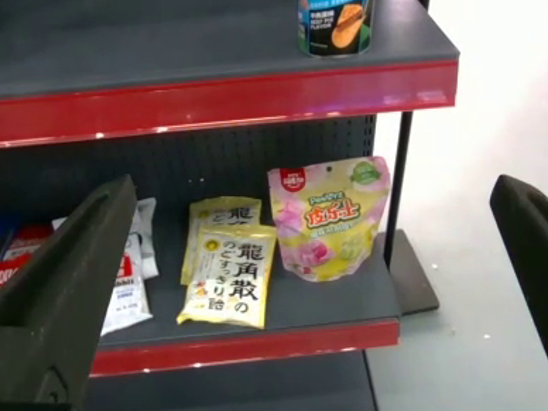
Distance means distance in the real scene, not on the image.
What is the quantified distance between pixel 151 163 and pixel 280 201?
0.291 m

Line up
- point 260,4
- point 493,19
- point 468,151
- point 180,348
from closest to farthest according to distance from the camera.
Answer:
point 260,4 < point 180,348 < point 468,151 < point 493,19

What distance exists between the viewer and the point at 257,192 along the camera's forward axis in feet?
2.923

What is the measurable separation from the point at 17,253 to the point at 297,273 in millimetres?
474

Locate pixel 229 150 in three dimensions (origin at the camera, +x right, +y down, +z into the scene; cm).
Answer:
(-7.6, -9.6, 82.3)

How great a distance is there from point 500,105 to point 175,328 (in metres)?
1.795

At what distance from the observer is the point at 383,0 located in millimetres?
488

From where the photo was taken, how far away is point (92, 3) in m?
0.562

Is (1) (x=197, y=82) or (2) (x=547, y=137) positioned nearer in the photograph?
(1) (x=197, y=82)

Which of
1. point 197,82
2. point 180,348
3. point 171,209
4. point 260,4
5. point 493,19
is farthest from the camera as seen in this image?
point 493,19

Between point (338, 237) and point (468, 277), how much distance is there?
88.9cm

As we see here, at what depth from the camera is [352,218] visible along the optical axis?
0.681 meters

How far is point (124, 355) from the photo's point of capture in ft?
2.268

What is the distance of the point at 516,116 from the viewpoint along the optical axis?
6.309ft

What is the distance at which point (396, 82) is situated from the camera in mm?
399

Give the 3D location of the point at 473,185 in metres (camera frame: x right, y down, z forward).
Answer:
(0.722, -0.070, 1.677)

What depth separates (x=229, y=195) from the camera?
0.887 metres

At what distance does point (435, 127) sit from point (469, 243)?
1.915 feet

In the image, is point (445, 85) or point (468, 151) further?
point (468, 151)

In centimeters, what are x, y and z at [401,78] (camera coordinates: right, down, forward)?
(10.9, -10.8, 39.7)

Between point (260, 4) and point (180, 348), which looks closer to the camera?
point (260, 4)

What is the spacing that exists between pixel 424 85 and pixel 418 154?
144.8 cm

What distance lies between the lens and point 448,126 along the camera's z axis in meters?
1.896
